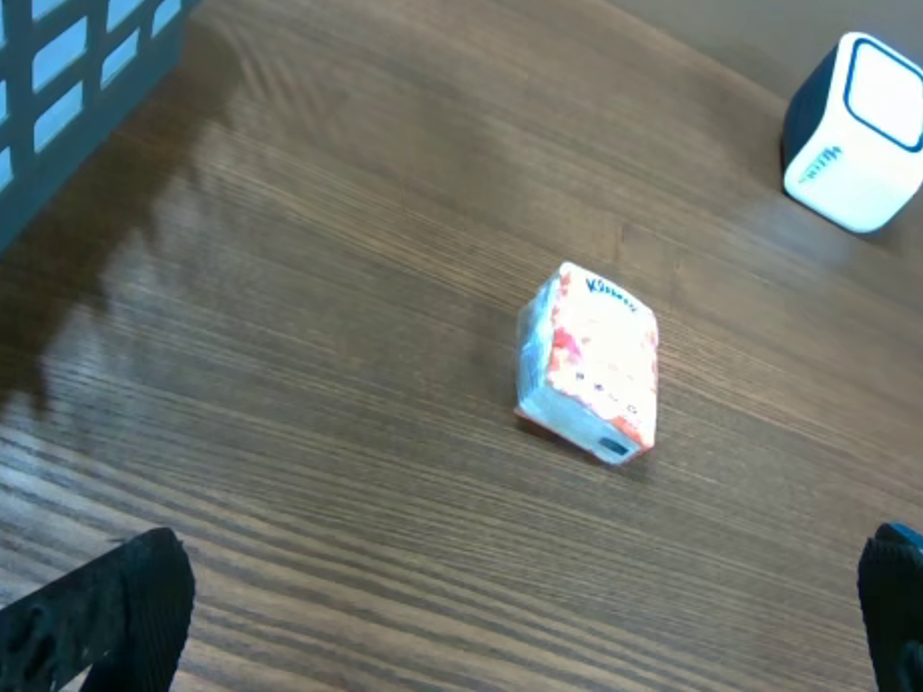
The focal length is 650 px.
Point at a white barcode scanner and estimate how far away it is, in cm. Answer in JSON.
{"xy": [859, 113], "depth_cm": 45.0}
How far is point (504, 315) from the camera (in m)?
0.293
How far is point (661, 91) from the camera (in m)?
0.489
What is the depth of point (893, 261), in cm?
48.9
